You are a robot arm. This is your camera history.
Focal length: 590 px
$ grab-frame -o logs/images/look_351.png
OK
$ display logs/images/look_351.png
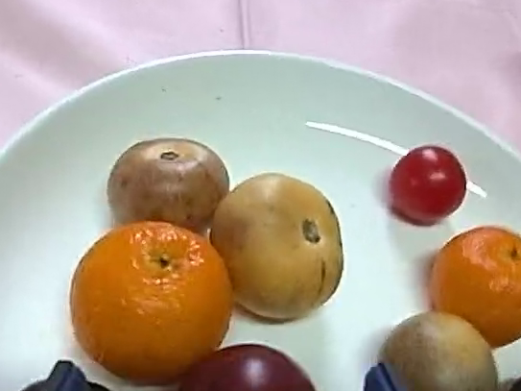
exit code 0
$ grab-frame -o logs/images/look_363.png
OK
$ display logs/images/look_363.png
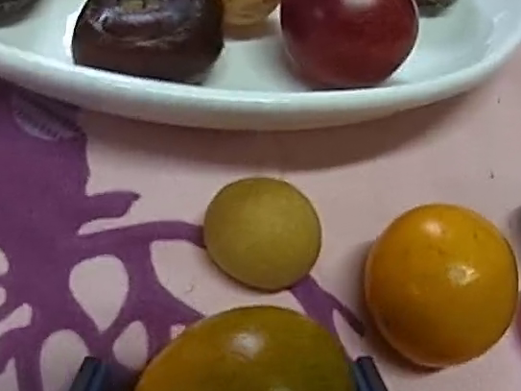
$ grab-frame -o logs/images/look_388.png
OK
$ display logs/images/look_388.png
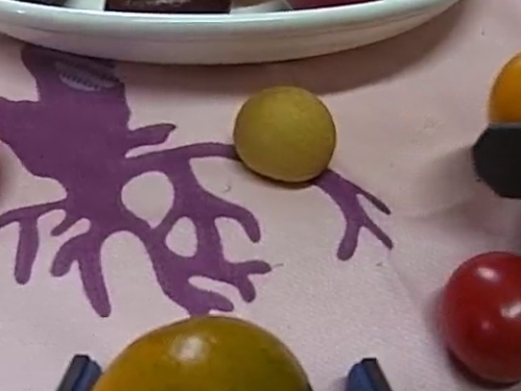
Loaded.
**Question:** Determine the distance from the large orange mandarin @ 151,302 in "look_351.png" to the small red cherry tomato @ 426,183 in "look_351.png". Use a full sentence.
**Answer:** The actual distance between the large orange mandarin @ 151,302 in "look_351.png" and the small red cherry tomato @ 426,183 in "look_351.png" is close to 12.8cm.

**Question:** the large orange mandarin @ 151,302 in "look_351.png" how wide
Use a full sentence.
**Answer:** The large orange mandarin @ 151,302 in "look_351.png" has a width of 4.5cm.

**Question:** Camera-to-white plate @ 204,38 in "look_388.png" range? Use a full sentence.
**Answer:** The distance from the camera to the white plate @ 204,38 in "look_388.png" comes out to 15.5cm.

